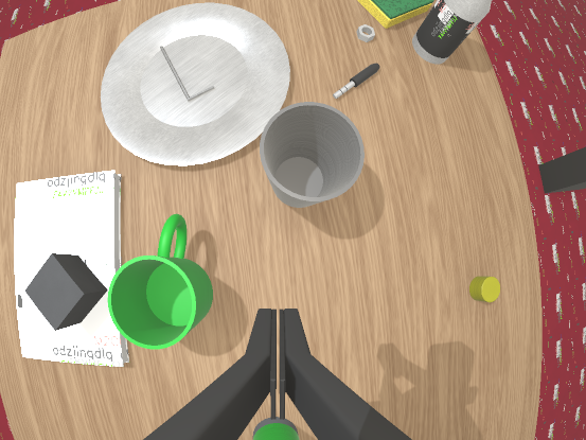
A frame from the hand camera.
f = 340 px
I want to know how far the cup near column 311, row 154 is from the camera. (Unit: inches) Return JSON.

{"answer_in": 12.8}

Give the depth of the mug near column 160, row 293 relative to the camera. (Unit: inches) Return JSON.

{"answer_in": 12.0}

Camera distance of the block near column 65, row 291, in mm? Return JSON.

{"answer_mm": 238}

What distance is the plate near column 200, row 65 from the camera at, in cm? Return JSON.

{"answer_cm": 33.9}

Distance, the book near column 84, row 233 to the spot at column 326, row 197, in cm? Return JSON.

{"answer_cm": 24.0}

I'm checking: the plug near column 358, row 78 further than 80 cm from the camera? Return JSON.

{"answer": false}

